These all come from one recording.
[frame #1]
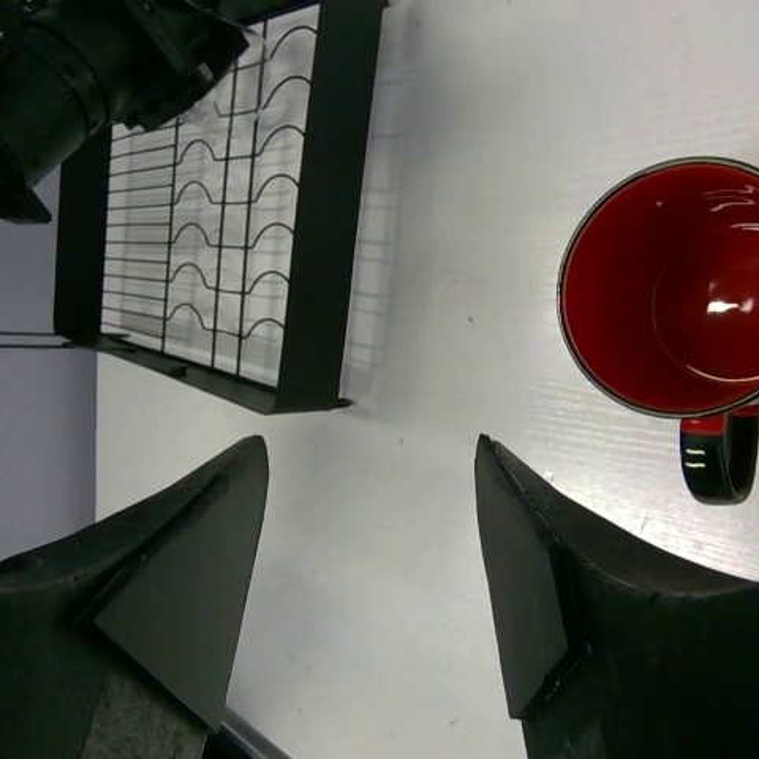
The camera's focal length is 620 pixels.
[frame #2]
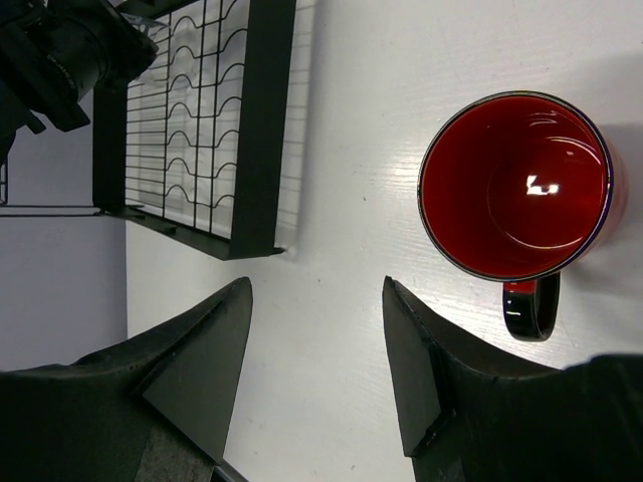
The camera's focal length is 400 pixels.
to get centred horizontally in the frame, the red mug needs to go left.
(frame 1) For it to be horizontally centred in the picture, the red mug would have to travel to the left.
